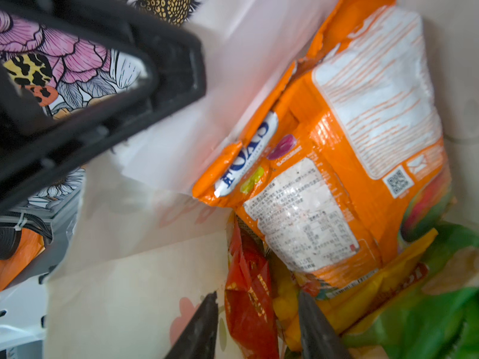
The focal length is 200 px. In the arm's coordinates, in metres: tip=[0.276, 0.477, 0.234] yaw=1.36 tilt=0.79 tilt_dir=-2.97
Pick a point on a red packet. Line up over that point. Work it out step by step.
Red packet: pixel (251, 324)
Going straight down, the gripper lands at: (285, 282)
Gap right in the image ≈ -0.019 m
Gap up in the image ≈ -0.024 m
Image right, in the arm's axes = (cos(yaw), sin(yaw)) = (cos(1.36), sin(1.36)) = (0.209, 0.978)
Image up, in the arm's axes = (-sin(yaw), cos(yaw)) = (-0.978, 0.209)
Move = gap right × image right + gap up × image up = -0.019 × (0.209, 0.978) + (-0.024) × (-0.978, 0.209) = (0.020, -0.024) m
Target = tip + move = (0.276, 0.477) + (0.020, -0.024) = (0.296, 0.453) m
Length of the move = √(0.020² + (-0.024)²) = 0.031 m
Already lined up (within 0.02 m)? 0.031 ≥ 0.02, so no
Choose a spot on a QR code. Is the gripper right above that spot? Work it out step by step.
QR code: pixel (397, 180)
Going straight down, the gripper lands at: (285, 282)
Gap right in the image ≈ 0.070 m
Gap up in the image ≈ 0.054 m
Image right, in the arm's axes = (cos(yaw), sin(yaw)) = (cos(1.36), sin(1.36)) = (0.209, 0.978)
Image up, in the arm's axes = (-sin(yaw), cos(yaw)) = (-0.978, 0.209)
Move = gap right × image right + gap up × image up = 0.070 × (0.209, 0.978) + 0.054 × (-0.978, 0.209) = (-0.038, 0.080) m
Target = tip + move = (0.276, 0.477) + (-0.038, 0.080) = (0.238, 0.557) m
Length of the move = √((-0.038)² + 0.080²) = 0.089 m
Lined up (within 0.02 m)? 0.089 ≥ 0.02, so no
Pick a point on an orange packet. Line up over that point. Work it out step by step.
Orange packet: pixel (329, 171)
Going straight down, the gripper lands at: (285, 282)
Gap right in the image ≈ 0.039 m
Gap up in the image ≈ 0.058 m
Image right, in the arm's axes = (cos(yaw), sin(yaw)) = (cos(1.36), sin(1.36)) = (0.209, 0.978)
Image up, in the arm's axes = (-sin(yaw), cos(yaw)) = (-0.978, 0.209)
Move = gap right × image right + gap up × image up = 0.039 × (0.209, 0.978) + 0.058 × (-0.978, 0.209) = (-0.049, 0.050) m
Target = tip + move = (0.276, 0.477) + (-0.049, 0.050) = (0.227, 0.527) m
Length of the move = √((-0.049)² + 0.050²) = 0.070 m
Already lined up (within 0.02 m)? 0.070 ≥ 0.02, so no
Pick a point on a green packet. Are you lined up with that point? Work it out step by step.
Green packet: pixel (475, 310)
Going straight down, the gripper lands at: (285, 282)
Gap right in the image ≈ 0.098 m
Gap up in the image ≈ -0.003 m
Image right, in the arm's axes = (cos(yaw), sin(yaw)) = (cos(1.36), sin(1.36)) = (0.209, 0.978)
Image up, in the arm's axes = (-sin(yaw), cos(yaw)) = (-0.978, 0.209)
Move = gap right × image right + gap up × image up = 0.098 × (0.209, 0.978) + (-0.003) × (-0.978, 0.209) = (0.023, 0.095) m
Target = tip + move = (0.276, 0.477) + (0.023, 0.095) = (0.299, 0.572) m
Length of the move = √(0.023² + 0.095²) = 0.098 m
Lined up (within 0.02 m)? 0.098 ≥ 0.02, so no
